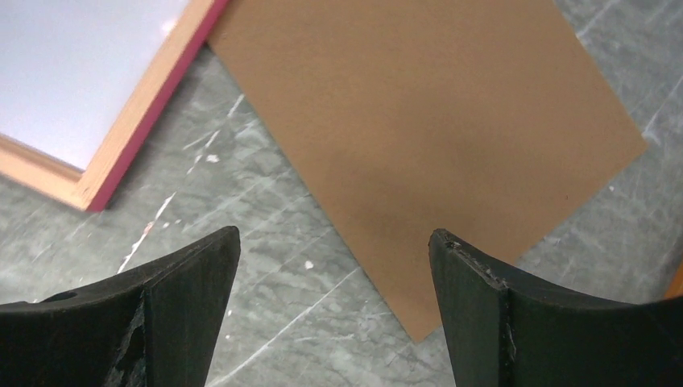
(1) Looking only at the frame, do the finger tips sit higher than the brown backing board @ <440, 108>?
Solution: No.
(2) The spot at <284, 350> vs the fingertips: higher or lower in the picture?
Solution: The spot at <284, 350> is lower in the picture.
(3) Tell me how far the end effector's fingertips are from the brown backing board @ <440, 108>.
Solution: Estimated at 207mm.
